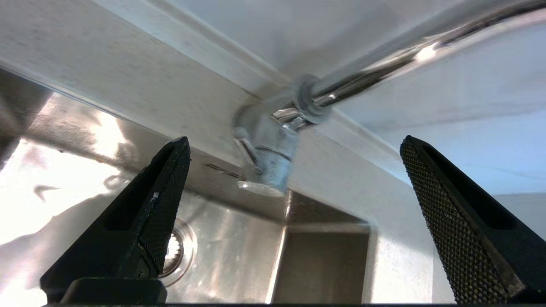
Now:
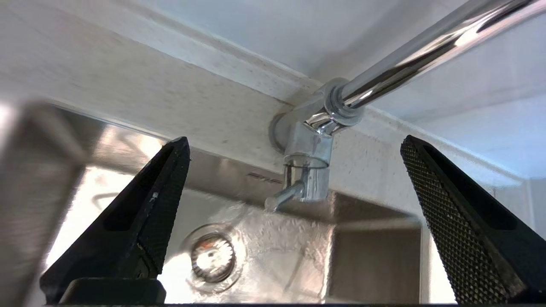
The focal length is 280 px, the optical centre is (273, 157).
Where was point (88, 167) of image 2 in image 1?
[18, 139]
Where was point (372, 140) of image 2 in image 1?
[333, 143]
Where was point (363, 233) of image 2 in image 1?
[315, 235]
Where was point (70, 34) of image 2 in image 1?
out of view
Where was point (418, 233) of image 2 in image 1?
[366, 237]
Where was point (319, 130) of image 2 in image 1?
[285, 125]
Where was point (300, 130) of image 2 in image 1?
[266, 123]
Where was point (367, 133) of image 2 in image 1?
[329, 136]
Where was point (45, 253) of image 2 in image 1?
out of view
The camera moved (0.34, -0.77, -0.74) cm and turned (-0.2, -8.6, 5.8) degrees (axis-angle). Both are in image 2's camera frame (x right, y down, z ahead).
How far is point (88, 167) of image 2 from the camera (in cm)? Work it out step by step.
Match in image 1: (18, 139)
Lens distortion: small
Without the rotation = (18, 139) rotated by (0.2, 8.6, -5.8) degrees = (86, 161)
Disparity in y = 161 − 167 = -6 px, too small to triangulate
Depth ≈ 43.5 cm
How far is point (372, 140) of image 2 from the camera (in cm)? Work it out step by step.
Match in image 1: (333, 143)
Lens distortion: small
Without the rotation = (333, 143) rotated by (0.2, 8.6, -5.8) degrees = (377, 133)
Disparity in y = 133 − 140 = -7 px, too small to triangulate
Depth ≈ 36.1 cm
